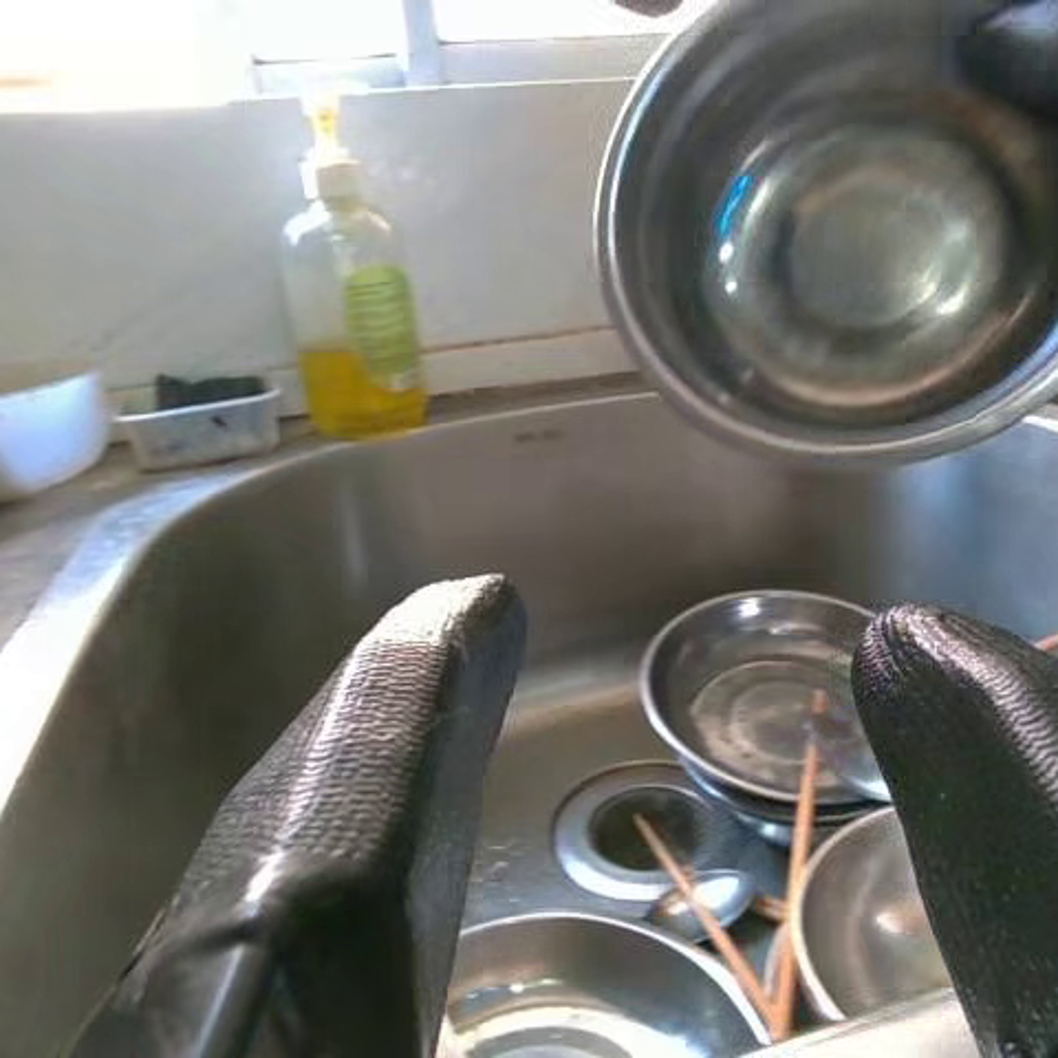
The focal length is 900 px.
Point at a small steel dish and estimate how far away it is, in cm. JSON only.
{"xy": [735, 671], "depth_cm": 53.3}
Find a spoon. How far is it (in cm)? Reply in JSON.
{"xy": [728, 891], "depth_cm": 44.0}
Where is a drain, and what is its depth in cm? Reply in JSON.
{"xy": [602, 849], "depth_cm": 49.4}
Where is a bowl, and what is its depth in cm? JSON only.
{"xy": [867, 263], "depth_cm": 26.3}
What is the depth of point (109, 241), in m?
0.513
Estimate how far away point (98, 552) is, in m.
0.380
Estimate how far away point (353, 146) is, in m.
0.539
